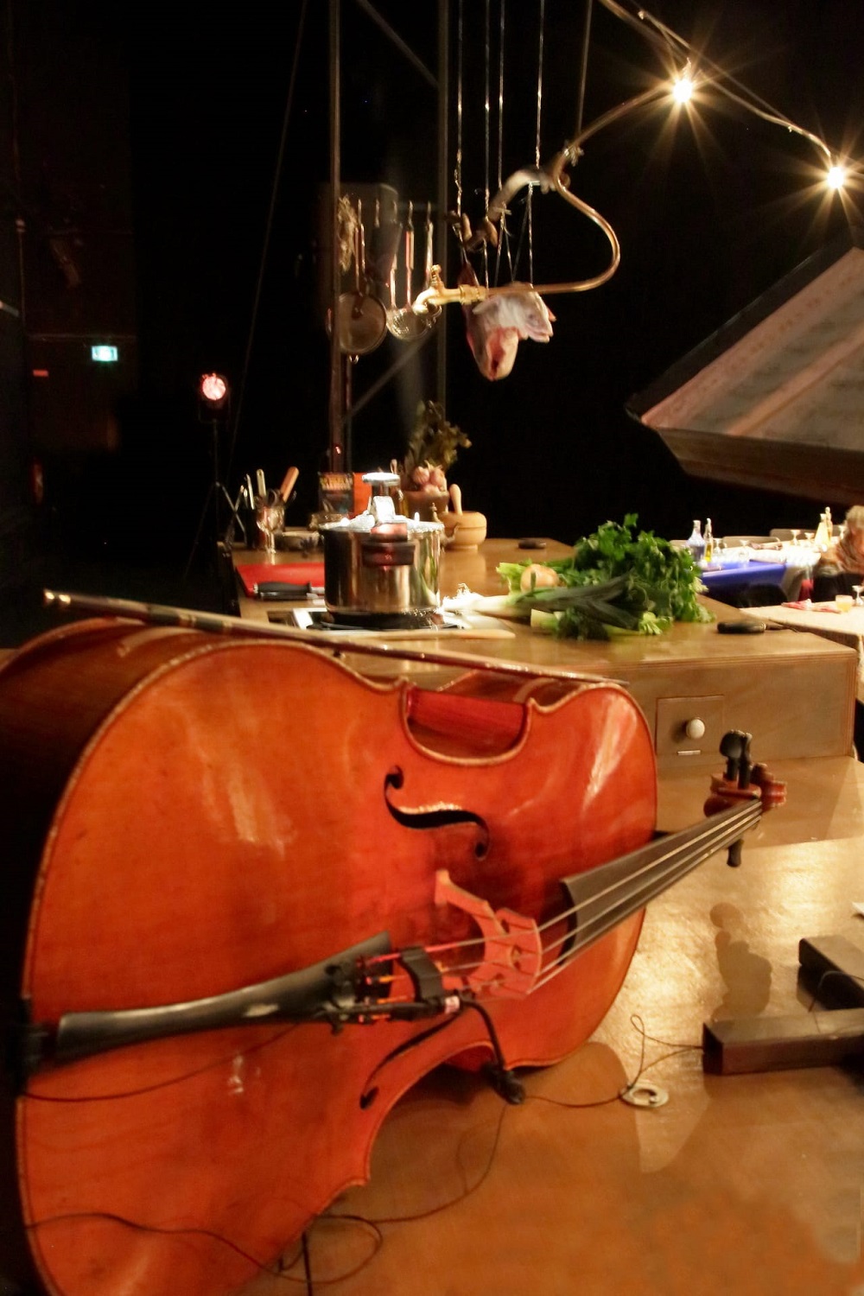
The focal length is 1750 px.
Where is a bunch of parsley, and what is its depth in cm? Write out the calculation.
Position in the image: (617, 586)
Edge pixels: (511, 588), (700, 581)
Apparent size = √((700 − 511)² + (588 − 581)²) = 189 px
Real size ≈ 38.7 cm
Distance = focal length × real size ÷ apparent size = 1750 × 38.7 ÷ 189 = 358.3 cm
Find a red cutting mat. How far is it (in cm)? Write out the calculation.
Position in the image: (280, 573)
Edge pixels: (238, 573), (323, 572)
Apparent size = √((323 − 238)² + (573 − 572)²) = 85 px
Real size ≈ 20.6 cm
Distance = focal length × real size ÷ apparent size = 1750 × 20.6 ÷ 85 = 424.1 cm
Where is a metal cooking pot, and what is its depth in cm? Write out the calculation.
Position in the image: (381, 567)
Edge pixels: (324, 583), (441, 549)
Apparent size = √((441 − 324)² + (583 − 549)²) = 122 px
Real size ≈ 23.9 cm
Distance = focal length × real size ÷ apparent size = 1750 × 23.9 ÷ 122 = 342.8 cm
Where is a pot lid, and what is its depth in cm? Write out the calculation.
Position in the image: (381, 518)
Edge pixels: (323, 526), (441, 524)
Apparent size = √((441 − 323)² + (526 − 524)²) = 118 px
Real size ≈ 23.9 cm
Distance = focal length × real size ÷ apparent size = 1750 × 23.9 ÷ 118 = 354.4 cm
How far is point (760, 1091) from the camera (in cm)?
225.0
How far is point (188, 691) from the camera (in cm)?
195.3
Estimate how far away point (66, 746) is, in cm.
190.4
